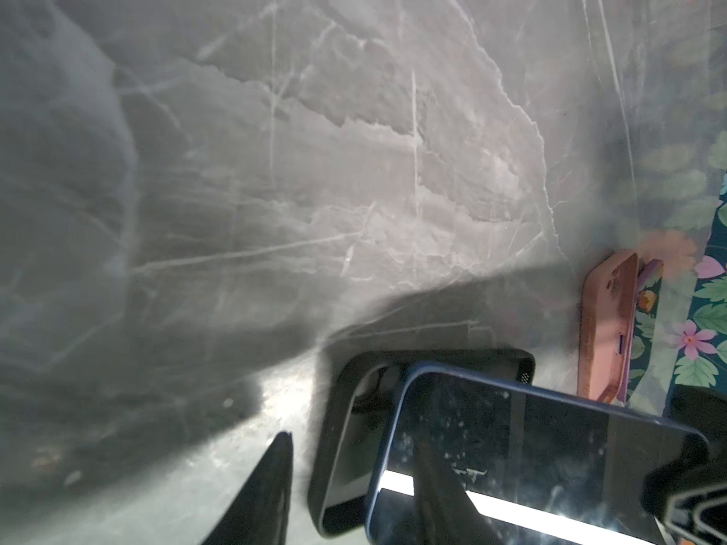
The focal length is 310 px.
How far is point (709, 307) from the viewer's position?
53.6cm

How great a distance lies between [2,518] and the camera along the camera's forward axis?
0.231 ft

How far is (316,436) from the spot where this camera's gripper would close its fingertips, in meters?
0.033

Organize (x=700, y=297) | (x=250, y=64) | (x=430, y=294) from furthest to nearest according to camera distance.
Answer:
(x=700, y=297)
(x=430, y=294)
(x=250, y=64)

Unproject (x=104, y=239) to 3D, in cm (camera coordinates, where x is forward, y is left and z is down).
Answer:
(7.3, 6.4, -0.8)

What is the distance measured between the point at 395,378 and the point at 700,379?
0.716 m

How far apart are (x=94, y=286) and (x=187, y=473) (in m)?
0.061

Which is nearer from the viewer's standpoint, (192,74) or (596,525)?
(192,74)

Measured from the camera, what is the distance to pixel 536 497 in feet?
0.418

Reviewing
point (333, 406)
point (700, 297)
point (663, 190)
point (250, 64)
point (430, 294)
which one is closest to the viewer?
point (250, 64)

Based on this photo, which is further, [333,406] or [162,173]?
[333,406]

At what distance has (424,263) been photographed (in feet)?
0.455

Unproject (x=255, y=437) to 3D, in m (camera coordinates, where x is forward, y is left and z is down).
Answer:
(0.105, 0.038, 0.054)

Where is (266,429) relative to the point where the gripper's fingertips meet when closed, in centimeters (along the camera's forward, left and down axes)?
(1.4, 3.1, 0.1)

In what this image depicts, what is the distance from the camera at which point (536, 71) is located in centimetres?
16.2

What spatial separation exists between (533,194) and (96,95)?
0.196 metres

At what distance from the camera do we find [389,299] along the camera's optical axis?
5.13 inches

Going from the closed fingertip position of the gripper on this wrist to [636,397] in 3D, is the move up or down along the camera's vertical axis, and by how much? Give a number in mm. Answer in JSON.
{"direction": "down", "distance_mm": 102}

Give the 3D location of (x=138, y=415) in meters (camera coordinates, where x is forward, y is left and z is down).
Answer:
(0.083, 0.064, 0.038)

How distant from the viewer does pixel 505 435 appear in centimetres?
12.6

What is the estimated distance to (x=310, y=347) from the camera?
112mm

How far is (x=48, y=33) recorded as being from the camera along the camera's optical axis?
63 millimetres

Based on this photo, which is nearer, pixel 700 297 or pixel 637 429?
pixel 637 429

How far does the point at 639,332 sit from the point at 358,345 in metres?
0.402

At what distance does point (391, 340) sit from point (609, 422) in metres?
0.100

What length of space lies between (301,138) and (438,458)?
0.100 metres

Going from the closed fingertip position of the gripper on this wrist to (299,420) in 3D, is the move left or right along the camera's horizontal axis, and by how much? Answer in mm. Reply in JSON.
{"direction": "left", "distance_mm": 21}
